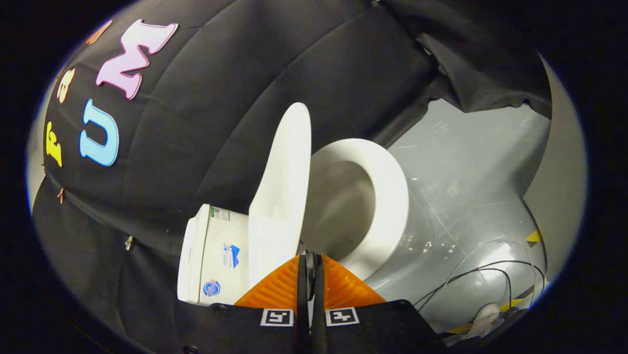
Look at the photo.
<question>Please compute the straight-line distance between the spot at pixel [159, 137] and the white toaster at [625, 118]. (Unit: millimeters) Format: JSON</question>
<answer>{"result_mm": null}</answer>
<question>What is the distance between the spot at pixel [433, 185] and the spot at pixel [318, 119], measured point to point, in millimeters? Format: JSON</question>
<answer>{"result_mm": 575}</answer>
<question>From the camera, how far is the spot at pixel [207, 153], in millimeters? Format: JSON</question>
<answer>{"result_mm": 668}</answer>
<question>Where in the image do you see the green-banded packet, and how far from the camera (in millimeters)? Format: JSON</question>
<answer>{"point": null, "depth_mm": null}</answer>
<question>Estimate the distance from the camera to the glossy grey floor at [470, 191]. (Unit: millimeters) Format: JSON</question>
<answer>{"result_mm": 535}</answer>
